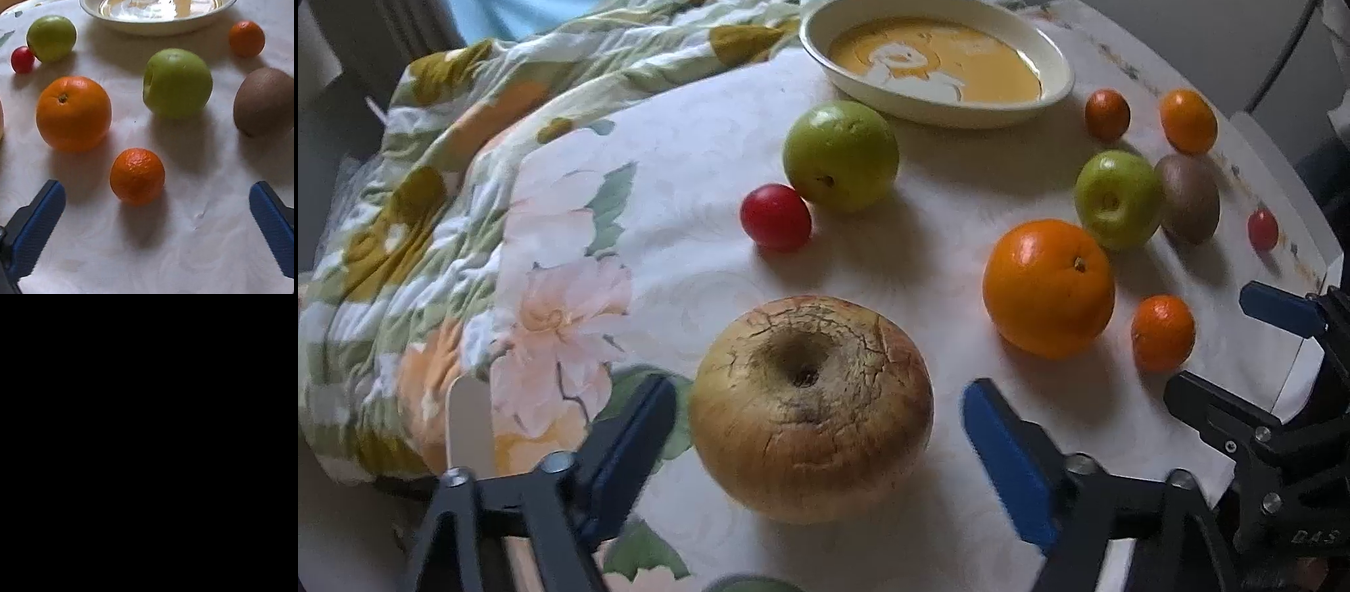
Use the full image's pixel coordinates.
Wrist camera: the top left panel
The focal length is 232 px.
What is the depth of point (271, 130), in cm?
14.5
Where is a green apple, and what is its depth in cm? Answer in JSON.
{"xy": [177, 83], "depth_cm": 15.1}
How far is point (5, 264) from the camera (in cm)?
5.2
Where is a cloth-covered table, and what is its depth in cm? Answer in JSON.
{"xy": [193, 258], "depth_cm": 12.4}
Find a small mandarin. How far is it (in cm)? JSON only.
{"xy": [137, 177], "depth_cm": 12.9}
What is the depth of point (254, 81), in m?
0.157
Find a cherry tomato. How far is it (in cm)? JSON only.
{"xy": [22, 60], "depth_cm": 21.8}
